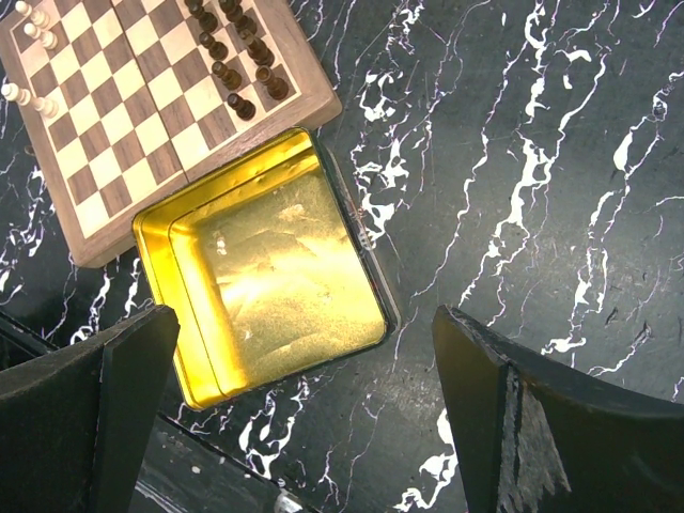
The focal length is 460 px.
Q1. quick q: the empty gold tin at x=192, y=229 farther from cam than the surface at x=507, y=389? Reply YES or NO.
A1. YES

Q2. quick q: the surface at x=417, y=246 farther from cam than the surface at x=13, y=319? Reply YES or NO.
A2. NO

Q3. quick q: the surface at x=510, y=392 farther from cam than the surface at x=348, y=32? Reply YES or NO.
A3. NO

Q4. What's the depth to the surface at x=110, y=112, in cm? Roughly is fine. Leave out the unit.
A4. 43

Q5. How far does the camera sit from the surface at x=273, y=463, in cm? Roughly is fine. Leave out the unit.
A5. 38

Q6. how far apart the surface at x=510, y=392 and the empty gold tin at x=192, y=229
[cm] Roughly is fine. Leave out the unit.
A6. 37

